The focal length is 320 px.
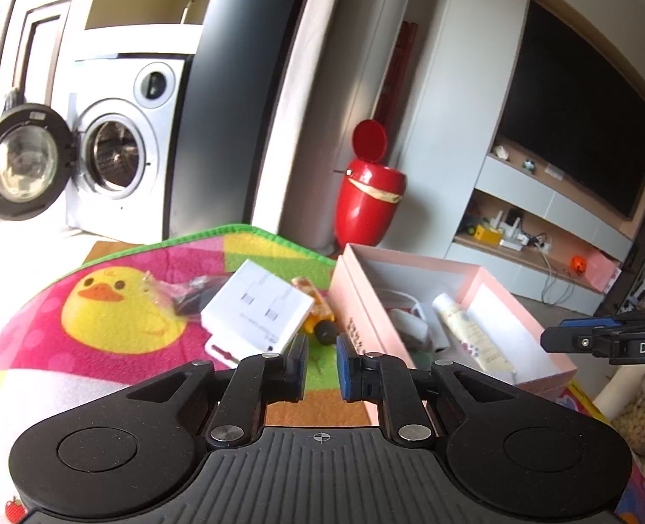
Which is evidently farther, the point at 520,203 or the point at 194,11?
the point at 520,203

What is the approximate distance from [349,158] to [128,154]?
39.60 inches

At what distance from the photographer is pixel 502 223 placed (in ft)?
6.384

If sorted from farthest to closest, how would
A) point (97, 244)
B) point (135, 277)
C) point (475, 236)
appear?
point (475, 236)
point (97, 244)
point (135, 277)

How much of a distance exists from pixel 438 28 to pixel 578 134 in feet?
3.646

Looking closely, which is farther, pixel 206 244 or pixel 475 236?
pixel 475 236

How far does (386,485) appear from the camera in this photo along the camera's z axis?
46mm

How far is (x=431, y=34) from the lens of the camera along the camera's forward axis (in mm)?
1289

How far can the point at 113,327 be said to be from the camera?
22.0 centimetres

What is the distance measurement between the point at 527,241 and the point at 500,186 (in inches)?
27.33

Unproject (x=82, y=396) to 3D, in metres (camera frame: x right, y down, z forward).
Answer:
(-0.163, 0.091, 0.156)

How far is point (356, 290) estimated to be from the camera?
0.281m

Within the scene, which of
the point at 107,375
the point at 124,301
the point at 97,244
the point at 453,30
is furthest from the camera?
the point at 453,30

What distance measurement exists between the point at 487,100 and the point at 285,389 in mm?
1736

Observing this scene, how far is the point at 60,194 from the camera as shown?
40.50 inches

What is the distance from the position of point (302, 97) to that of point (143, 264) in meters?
0.897

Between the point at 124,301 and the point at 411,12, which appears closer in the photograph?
the point at 124,301

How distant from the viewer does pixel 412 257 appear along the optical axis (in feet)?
1.143

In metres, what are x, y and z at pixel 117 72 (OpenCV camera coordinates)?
(-0.801, -0.744, 0.889)

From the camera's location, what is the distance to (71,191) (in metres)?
1.105

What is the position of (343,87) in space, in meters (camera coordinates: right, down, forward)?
(0.086, -0.723, 1.184)

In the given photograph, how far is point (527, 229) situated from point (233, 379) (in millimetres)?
2447

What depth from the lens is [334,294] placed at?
32.8 centimetres
